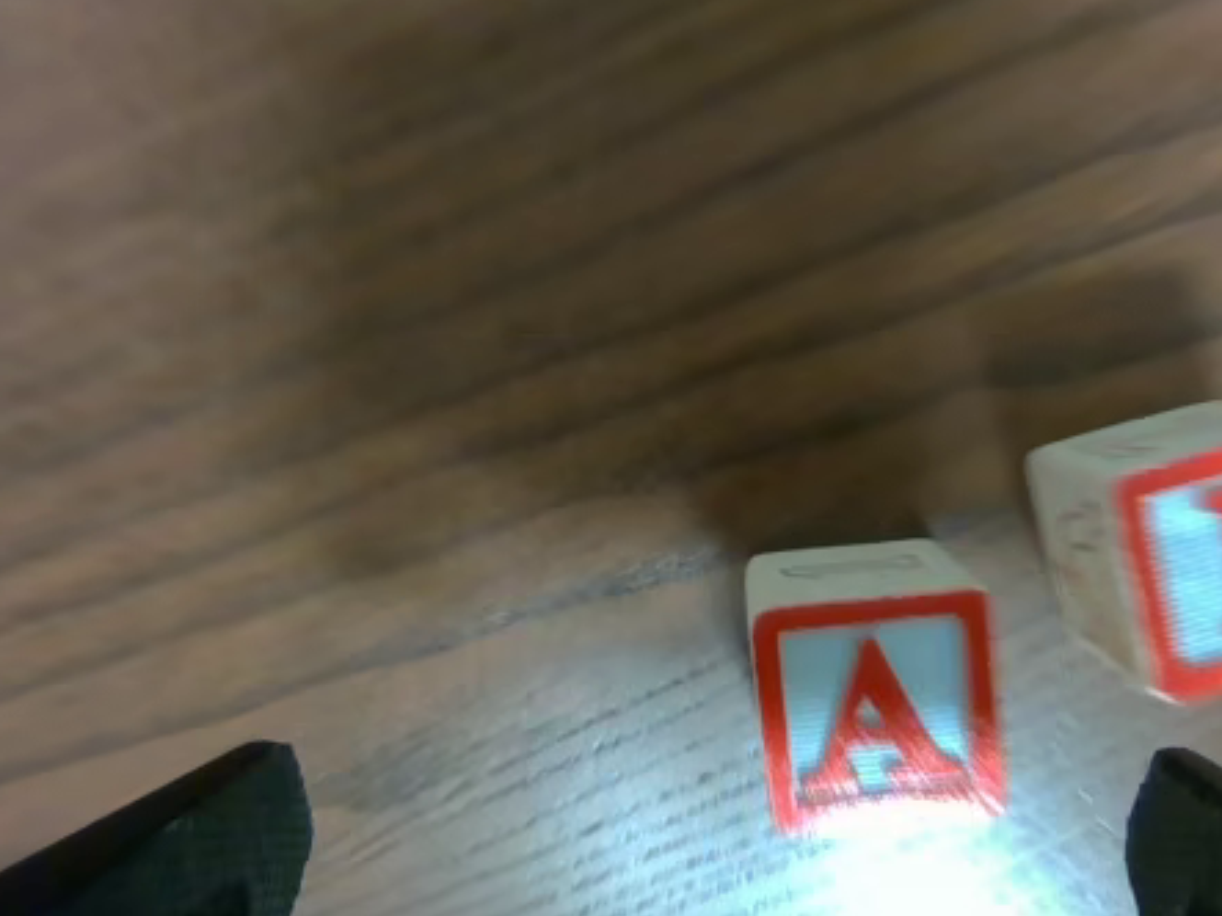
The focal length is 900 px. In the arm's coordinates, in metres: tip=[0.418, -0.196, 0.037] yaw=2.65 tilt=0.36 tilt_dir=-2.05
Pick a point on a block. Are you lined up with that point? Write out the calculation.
Block: at (878, 702)
Going straight down, the gripper lands at: (705, 663)
Error right in the picture ≈ 0.021 m
Error up in the picture ≈ 0.005 m (measured in the arm's xy plane; from this camera angle, the point appears below the landing spot)
Picture right, in the arm's axes = (cos(yaw), sin(yaw)) = (cos(2.65), sin(2.65)) = (-0.882, 0.472)
Picture up, in the arm's axes = (-sin(yaw), cos(yaw)) = (-0.472, -0.882)
Move = error right × picture right + error up × picture up = 0.021 × (-0.882, 0.472) + 0.005 × (-0.472, -0.882) = (-0.021, 0.006) m
Goal = tip + move = (0.418, -0.196) + (-0.021, 0.006) = (0.397, -0.190) m
Distance to move = √((-0.021)² + 0.006²) = 0.022 m
Lined up (within 0.02 m)? 0.022 ≥ 0.02, so no
